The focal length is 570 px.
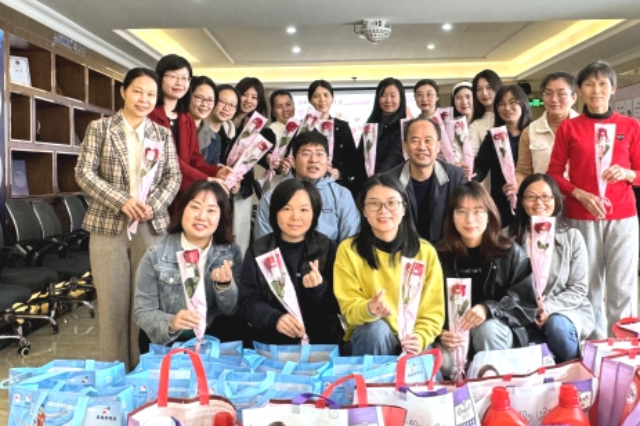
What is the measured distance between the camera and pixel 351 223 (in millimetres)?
2854

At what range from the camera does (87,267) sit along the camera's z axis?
15.4 ft

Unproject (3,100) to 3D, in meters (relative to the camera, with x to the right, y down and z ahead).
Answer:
(-2.60, -0.93, 4.88)

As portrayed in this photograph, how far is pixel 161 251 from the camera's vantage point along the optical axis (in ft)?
7.26

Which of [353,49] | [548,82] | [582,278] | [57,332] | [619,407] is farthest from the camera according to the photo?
[353,49]

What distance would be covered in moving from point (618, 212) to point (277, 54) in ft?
23.4

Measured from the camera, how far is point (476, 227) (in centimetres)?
213

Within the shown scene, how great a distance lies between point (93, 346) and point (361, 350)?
105 inches

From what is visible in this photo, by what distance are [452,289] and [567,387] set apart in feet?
1.60

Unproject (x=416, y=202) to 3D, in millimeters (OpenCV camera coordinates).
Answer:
(453, -49, 2654)

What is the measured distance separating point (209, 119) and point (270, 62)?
641 centimetres

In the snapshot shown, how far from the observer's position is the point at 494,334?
6.69ft

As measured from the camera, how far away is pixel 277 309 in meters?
2.14

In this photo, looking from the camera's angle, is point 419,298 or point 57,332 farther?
point 57,332

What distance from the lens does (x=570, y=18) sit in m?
5.86

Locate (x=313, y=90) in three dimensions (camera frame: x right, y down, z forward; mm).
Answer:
(-43, -786, 3665)

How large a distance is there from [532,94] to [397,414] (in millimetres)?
9609

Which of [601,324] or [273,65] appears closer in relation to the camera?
[601,324]

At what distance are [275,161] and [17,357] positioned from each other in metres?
2.13

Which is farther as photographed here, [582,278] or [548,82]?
[548,82]

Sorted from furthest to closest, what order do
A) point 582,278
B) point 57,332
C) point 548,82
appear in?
1. point 57,332
2. point 548,82
3. point 582,278

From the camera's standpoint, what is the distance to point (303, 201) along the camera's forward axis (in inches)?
85.1

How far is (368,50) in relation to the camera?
8.68m
